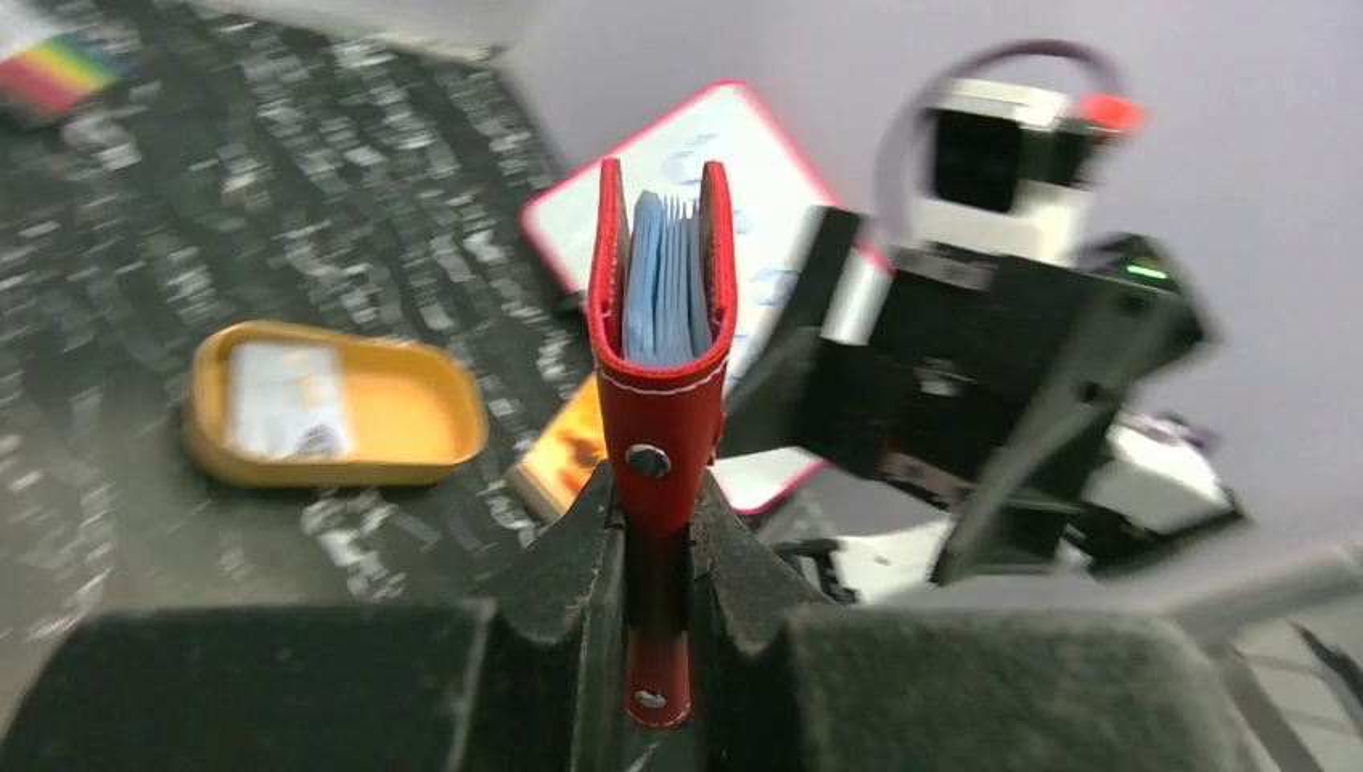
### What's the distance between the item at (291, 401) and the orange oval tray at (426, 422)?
0.117 metres

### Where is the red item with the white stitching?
It is between the two dark gripper fingers.

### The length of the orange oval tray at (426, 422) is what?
0.199 metres

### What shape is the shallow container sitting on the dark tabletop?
It is a long oval with rounded ends.

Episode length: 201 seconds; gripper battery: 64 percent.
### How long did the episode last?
The episode lasted 201 seconds.

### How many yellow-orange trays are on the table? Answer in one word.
One

